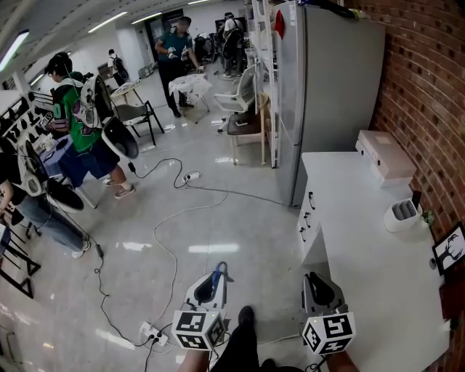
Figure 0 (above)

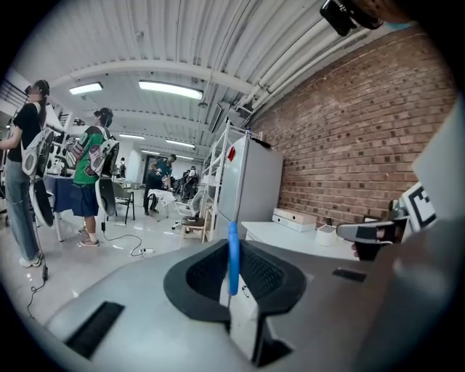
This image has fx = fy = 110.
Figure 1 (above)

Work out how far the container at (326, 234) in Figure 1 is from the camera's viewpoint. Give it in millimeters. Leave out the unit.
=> 481
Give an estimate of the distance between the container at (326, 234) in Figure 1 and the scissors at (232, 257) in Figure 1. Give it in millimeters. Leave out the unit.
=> 703
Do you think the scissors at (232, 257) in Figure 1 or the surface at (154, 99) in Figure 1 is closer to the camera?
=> scissors at (232, 257) in Figure 1
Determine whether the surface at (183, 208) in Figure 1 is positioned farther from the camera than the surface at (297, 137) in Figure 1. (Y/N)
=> Y.
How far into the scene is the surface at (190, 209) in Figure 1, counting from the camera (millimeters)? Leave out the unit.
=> 2057
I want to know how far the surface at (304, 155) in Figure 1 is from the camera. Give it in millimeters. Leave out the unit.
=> 1012
